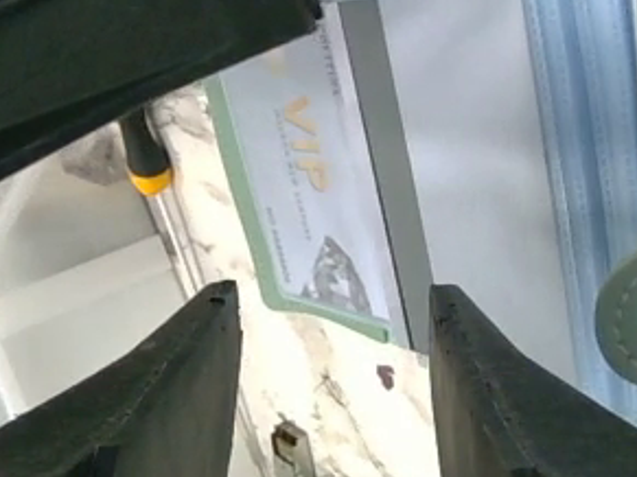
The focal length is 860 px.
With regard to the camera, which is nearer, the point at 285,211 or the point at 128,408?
the point at 128,408

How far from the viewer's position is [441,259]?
0.697 ft

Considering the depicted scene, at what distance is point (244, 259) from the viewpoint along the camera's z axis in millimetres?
302

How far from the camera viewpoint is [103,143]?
1.127ft

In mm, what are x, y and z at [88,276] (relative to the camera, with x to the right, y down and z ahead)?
(-85, 14, 327)

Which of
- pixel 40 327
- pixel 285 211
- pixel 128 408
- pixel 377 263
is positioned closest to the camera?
pixel 128 408

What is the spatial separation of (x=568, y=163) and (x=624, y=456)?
10.5cm

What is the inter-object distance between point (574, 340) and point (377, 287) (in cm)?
6.7

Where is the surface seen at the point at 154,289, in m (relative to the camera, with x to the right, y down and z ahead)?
(-0.064, 0.020, 0.343)

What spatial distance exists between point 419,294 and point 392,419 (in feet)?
0.182

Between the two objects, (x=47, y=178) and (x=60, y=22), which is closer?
(x=60, y=22)

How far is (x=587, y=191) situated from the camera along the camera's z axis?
0.168m

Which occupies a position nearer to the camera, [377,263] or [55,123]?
[55,123]

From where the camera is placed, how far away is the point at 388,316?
24.0cm

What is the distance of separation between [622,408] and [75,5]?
0.440ft

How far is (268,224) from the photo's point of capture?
0.275 meters

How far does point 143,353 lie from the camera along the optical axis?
0.113 meters

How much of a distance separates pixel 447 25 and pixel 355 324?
106mm

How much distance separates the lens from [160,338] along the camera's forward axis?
11.9cm

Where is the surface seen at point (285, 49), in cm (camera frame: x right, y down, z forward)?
(-0.9, -5.2, 23.3)

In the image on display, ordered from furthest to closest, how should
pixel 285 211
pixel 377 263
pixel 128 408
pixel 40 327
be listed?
pixel 40 327, pixel 285 211, pixel 377 263, pixel 128 408

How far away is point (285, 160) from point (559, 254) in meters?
0.098

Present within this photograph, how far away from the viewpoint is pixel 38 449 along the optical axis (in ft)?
0.266
